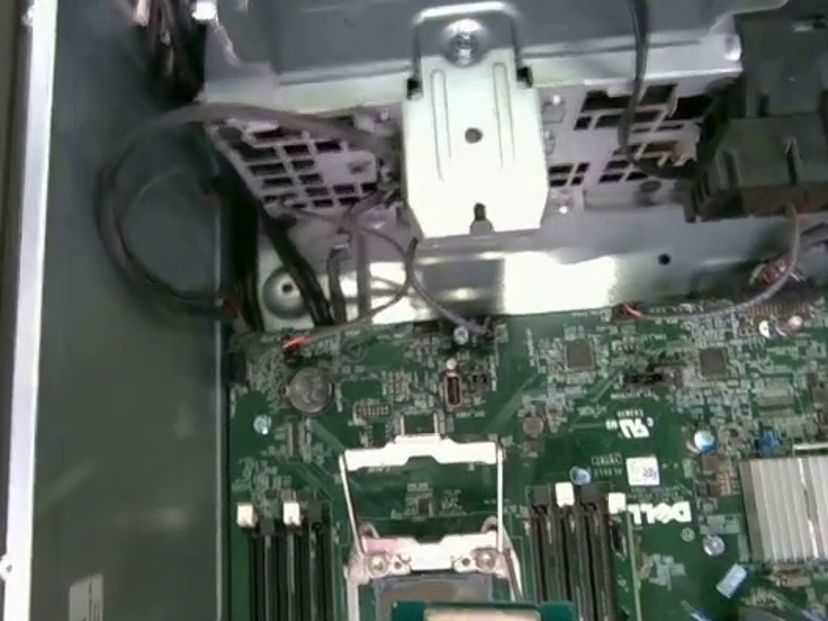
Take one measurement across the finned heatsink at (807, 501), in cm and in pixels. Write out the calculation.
Actual span ≈ 4.5 cm
Edges: (804, 455), (812, 561)
Span in pixels = sqrt((812 - 804)^2 + (561 - 455)^2) = 106 px
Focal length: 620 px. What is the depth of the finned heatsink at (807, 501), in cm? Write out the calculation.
Distance = focal length * actual span / span in pixels = 620 * 4.5 / 106 = 26.3 cm
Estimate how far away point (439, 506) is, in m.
0.27
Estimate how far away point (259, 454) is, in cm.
27.9
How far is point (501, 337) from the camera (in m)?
0.28
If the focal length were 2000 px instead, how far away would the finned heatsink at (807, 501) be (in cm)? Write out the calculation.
Distance = focal length * actual span / span in pixels = 2000 * 4.5 / 106 = 84.9 cm
